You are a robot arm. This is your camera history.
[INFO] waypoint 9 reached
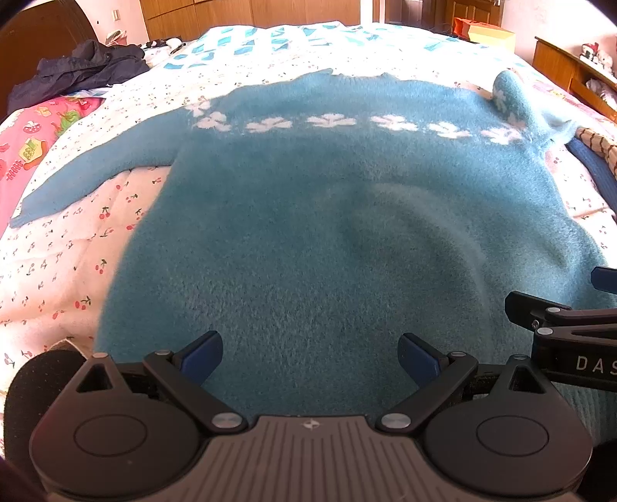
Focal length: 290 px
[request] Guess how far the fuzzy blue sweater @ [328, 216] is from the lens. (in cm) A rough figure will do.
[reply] 20
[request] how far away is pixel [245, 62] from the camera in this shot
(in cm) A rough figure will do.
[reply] 52
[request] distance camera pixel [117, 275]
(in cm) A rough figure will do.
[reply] 16
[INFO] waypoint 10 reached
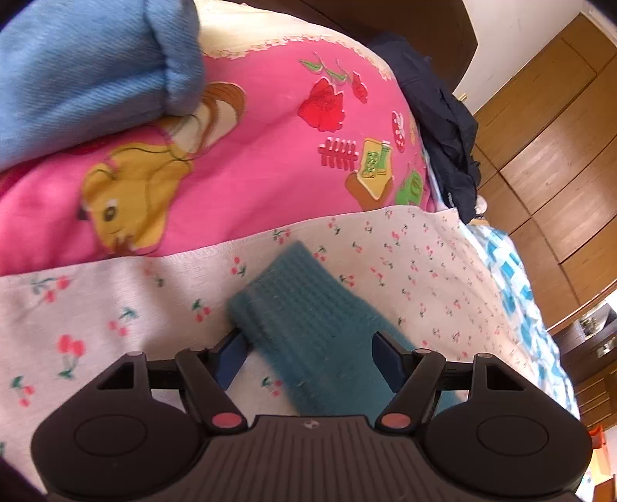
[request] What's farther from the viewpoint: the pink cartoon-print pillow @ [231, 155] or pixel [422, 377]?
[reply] pink cartoon-print pillow @ [231, 155]
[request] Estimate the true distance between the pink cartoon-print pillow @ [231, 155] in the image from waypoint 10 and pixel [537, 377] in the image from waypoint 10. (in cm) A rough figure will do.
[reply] 69
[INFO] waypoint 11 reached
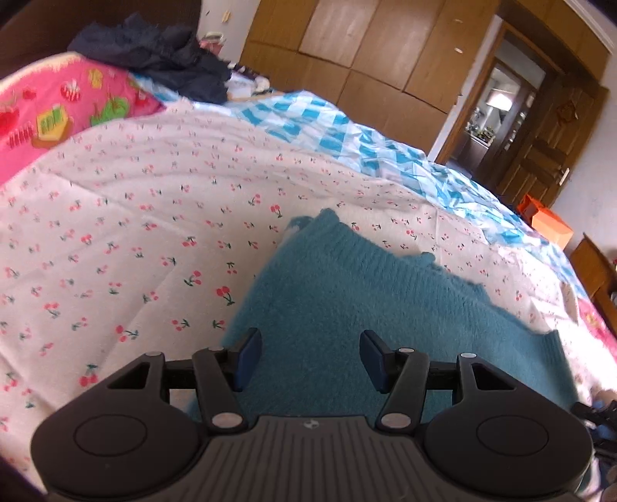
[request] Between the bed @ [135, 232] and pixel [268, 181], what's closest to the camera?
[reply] bed @ [135, 232]
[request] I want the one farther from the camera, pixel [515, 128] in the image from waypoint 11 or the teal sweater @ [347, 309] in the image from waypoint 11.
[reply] pixel [515, 128] in the image from waypoint 11
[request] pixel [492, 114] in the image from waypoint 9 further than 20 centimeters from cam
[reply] yes
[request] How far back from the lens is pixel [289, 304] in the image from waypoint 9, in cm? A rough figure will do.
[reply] 17
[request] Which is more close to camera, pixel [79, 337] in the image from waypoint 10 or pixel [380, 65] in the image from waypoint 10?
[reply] pixel [79, 337] in the image from waypoint 10
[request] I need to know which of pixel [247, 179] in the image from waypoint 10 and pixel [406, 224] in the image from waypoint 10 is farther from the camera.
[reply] pixel [406, 224] in the image from waypoint 10
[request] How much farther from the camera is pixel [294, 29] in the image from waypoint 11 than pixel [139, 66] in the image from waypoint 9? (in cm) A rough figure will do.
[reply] 95
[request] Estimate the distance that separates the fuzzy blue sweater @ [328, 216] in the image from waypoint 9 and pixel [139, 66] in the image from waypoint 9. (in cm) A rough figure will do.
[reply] 85
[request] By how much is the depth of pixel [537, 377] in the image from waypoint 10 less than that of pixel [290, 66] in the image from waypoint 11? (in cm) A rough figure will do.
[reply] 127
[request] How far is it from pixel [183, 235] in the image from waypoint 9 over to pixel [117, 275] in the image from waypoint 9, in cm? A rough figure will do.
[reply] 6
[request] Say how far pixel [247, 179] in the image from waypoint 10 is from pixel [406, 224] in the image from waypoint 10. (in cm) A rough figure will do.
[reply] 21
